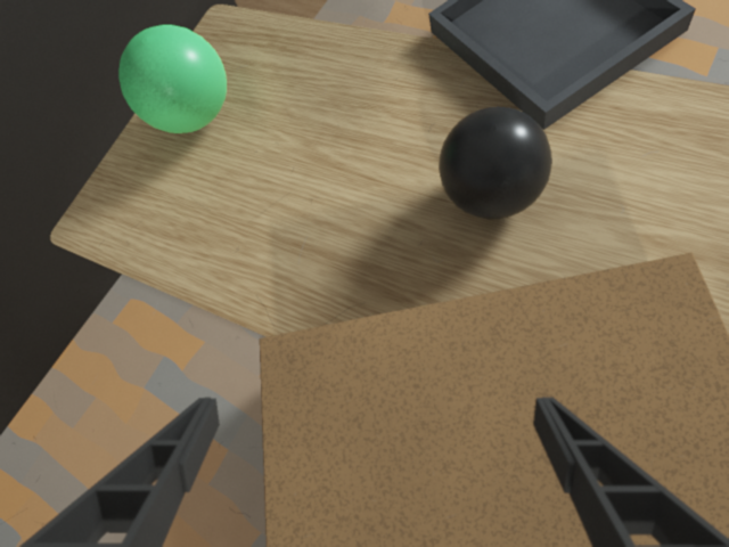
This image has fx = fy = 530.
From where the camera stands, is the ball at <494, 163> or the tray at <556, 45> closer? ball
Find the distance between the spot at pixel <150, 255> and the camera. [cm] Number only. 34.0
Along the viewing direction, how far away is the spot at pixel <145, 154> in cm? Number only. 37.8
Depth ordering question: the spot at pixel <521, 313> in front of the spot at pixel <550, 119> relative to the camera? yes
